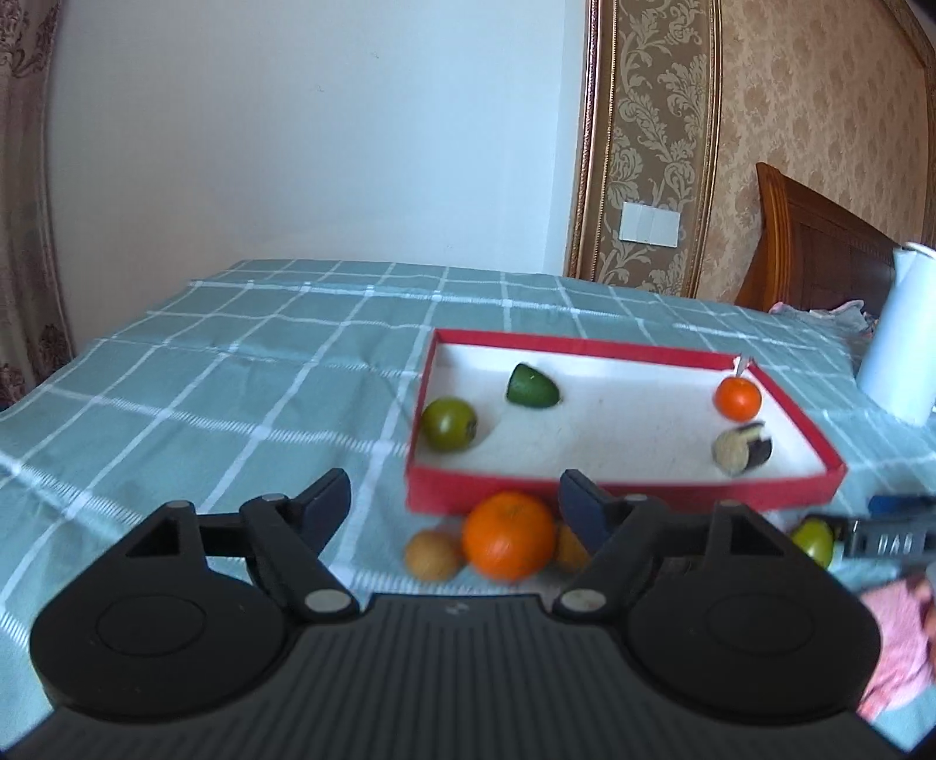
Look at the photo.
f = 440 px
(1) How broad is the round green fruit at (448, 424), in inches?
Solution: 1.4 in
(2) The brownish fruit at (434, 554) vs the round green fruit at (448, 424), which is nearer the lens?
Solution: The brownish fruit
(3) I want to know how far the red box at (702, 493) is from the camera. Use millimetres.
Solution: 213 mm
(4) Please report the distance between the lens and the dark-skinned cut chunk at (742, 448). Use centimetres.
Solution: 25.2 cm
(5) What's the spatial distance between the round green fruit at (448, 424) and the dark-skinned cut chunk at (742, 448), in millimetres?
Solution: 205 mm
